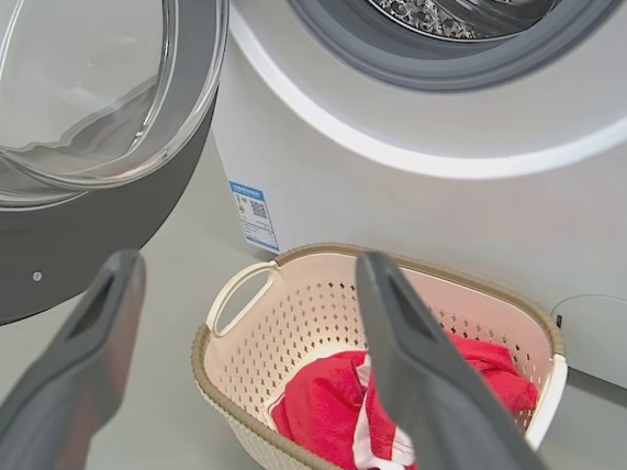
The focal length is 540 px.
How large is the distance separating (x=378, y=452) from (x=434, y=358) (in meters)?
0.397

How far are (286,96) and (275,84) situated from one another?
0.018m

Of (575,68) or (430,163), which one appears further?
(430,163)

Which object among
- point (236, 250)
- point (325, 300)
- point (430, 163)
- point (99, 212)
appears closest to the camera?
point (99, 212)

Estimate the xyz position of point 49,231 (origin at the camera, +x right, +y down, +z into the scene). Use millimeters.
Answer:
(-190, -4, 360)

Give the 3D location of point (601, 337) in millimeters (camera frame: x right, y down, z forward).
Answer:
(257, 94, 528)

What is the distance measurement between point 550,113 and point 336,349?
33.1 cm

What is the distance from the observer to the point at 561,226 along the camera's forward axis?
482mm

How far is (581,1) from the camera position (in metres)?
0.399

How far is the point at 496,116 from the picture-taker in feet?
1.576

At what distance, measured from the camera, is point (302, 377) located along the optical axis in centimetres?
53.5

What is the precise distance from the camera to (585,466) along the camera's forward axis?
1.714 ft

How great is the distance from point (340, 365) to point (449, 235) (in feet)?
0.549

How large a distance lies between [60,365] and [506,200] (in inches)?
18.39

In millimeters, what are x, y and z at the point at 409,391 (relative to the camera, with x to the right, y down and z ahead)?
(14, 25, 87)

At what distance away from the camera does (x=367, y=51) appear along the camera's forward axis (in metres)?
0.515

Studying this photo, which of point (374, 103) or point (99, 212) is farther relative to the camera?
point (374, 103)

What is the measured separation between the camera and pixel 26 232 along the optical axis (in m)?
0.345

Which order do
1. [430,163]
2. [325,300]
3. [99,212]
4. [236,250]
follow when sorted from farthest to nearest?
[236,250], [325,300], [430,163], [99,212]

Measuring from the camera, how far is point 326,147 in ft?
1.928

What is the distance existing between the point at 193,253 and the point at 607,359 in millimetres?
594

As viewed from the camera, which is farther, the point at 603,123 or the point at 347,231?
the point at 347,231

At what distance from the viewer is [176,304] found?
0.786 m
